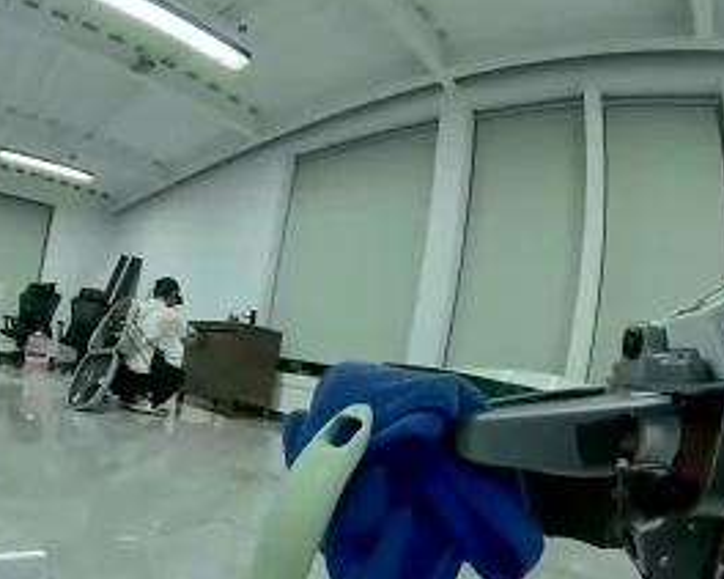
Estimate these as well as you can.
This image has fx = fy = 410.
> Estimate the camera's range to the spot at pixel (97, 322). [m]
Approx. 4.49 m
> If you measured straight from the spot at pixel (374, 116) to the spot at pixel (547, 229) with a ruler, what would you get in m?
Approx. 1.68 m
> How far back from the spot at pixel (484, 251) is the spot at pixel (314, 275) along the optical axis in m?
Approx. 0.79 m
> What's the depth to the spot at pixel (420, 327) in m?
Approx. 2.90 m
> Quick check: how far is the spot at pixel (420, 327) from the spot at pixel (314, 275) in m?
Approx. 1.22 m
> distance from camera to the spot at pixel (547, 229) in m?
Approx. 2.76 m
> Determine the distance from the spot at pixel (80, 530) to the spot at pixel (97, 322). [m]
Approx. 4.68 m
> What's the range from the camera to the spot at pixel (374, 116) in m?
Approx. 3.61 m
